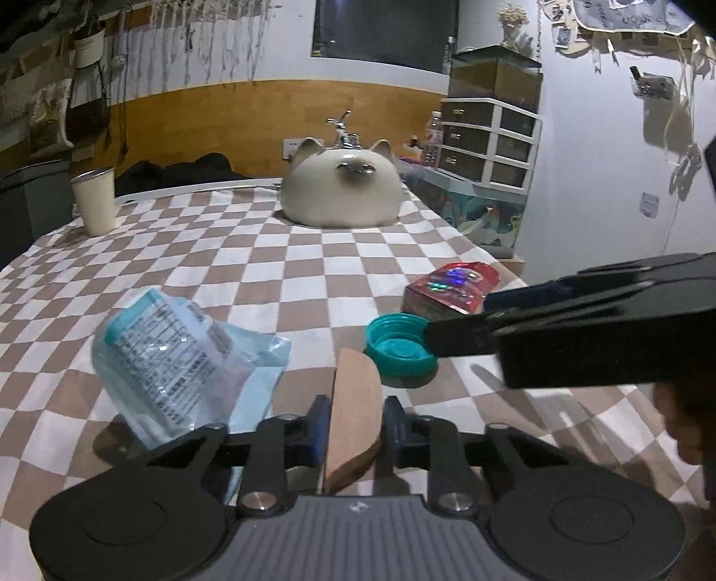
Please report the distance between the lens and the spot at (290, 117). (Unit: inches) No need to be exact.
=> About 46 in
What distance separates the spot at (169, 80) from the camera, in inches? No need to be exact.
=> About 36 in
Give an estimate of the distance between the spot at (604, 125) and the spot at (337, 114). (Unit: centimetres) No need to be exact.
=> About 102 cm
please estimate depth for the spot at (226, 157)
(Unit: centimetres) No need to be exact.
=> About 118 cm
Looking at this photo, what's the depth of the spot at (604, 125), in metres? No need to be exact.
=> About 0.59 m
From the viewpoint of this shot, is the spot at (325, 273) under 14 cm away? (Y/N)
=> N
